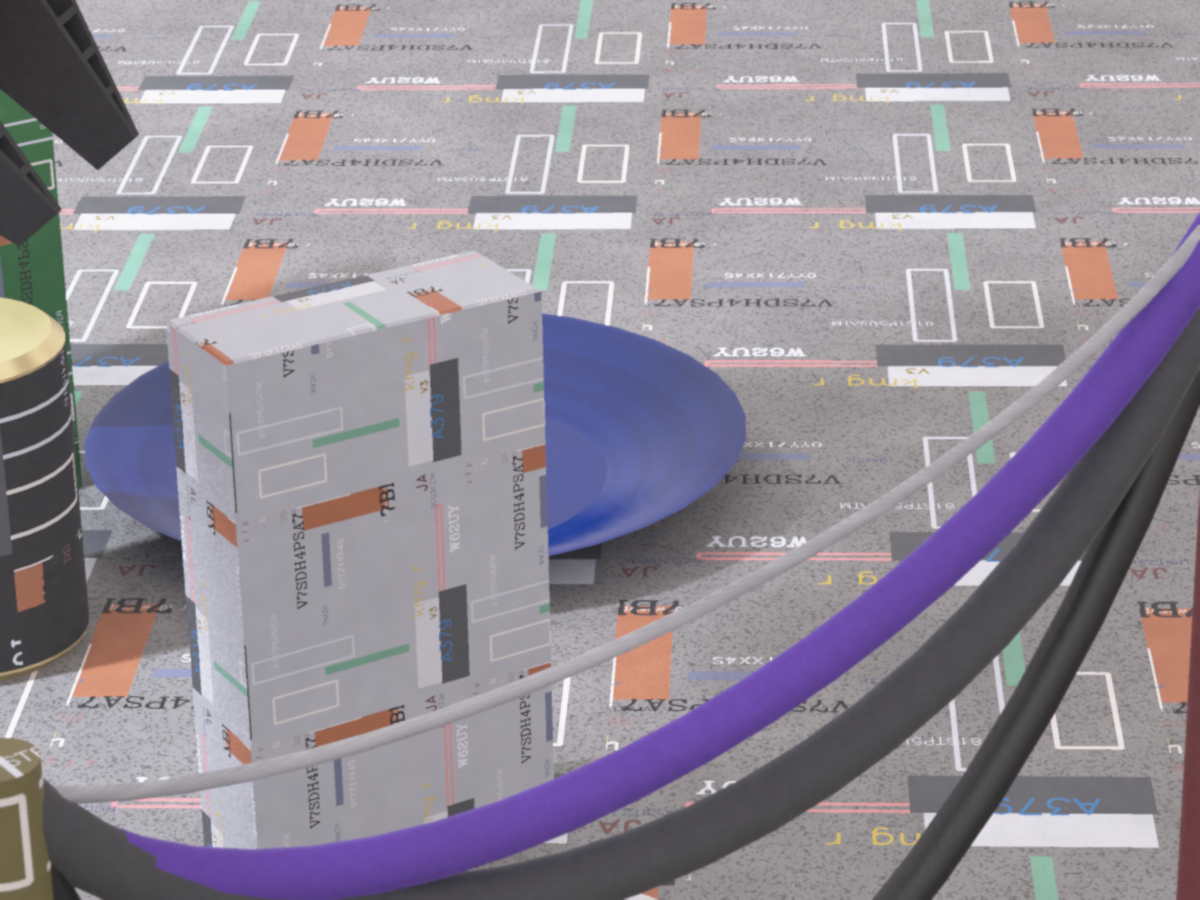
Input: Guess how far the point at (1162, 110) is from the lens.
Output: The distance from the camera to the point at (1162, 110) comes out to 1655 mm.
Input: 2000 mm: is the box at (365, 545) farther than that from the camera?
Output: Nope
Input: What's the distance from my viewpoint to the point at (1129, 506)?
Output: The distance from the camera to the point at (1129, 506) comes out to 717 mm.
